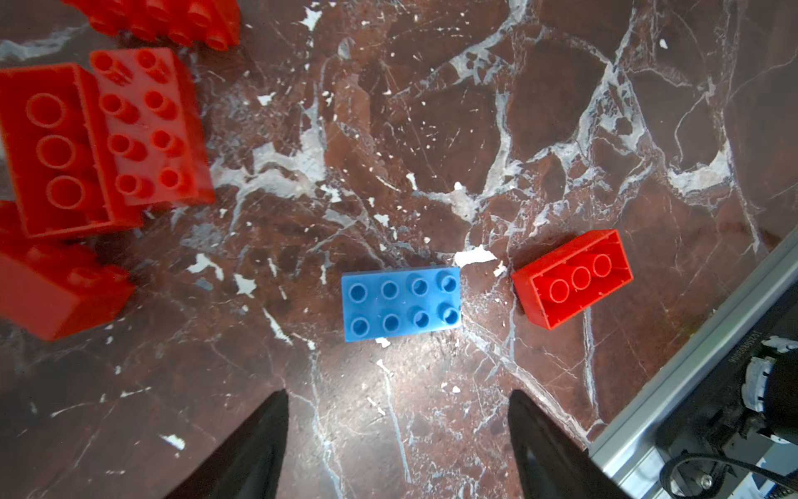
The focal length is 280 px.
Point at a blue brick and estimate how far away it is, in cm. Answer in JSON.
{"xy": [395, 302], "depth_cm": 14.6}
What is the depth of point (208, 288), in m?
0.147
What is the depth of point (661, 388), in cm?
20.5
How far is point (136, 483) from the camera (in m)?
0.143
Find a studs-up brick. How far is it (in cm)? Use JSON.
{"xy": [148, 99], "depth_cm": 12.2}
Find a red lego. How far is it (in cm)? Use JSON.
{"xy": [583, 271], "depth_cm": 16.7}
